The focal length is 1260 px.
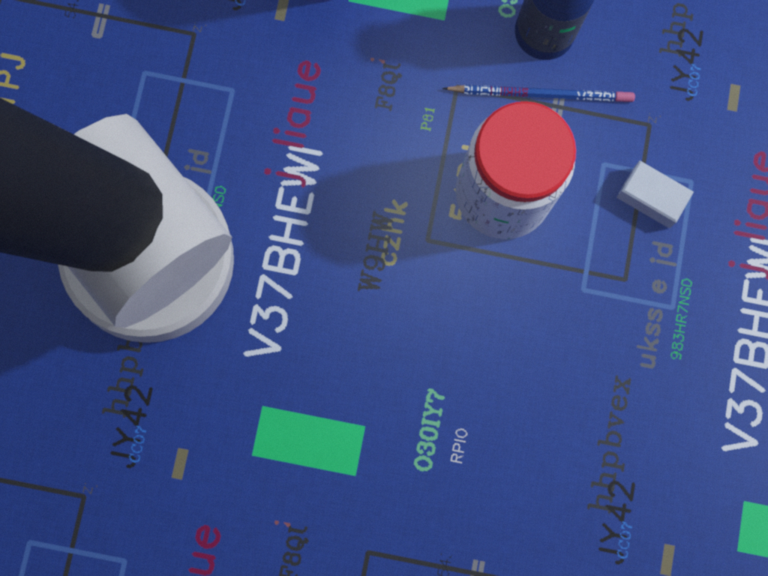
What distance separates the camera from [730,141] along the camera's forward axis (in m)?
0.952

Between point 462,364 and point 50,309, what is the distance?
0.977ft

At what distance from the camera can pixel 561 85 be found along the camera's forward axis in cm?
95.5

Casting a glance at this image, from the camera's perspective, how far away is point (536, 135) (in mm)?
829

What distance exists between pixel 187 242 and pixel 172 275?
0.031 m

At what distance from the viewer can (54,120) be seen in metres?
0.931

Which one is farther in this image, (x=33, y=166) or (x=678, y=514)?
(x=678, y=514)

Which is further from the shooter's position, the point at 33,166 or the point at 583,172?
the point at 583,172

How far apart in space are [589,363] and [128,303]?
342mm

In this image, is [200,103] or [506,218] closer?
[506,218]

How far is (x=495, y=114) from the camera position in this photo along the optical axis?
83.0cm

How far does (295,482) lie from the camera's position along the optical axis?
888mm

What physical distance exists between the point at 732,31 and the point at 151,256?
49.5 cm

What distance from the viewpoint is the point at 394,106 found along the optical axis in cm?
94.5

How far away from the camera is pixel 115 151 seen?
2.520 ft

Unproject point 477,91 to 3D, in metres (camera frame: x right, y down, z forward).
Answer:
(0.070, -0.147, 0.944)

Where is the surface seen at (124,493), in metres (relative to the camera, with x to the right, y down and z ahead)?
(-0.181, 0.143, 0.881)
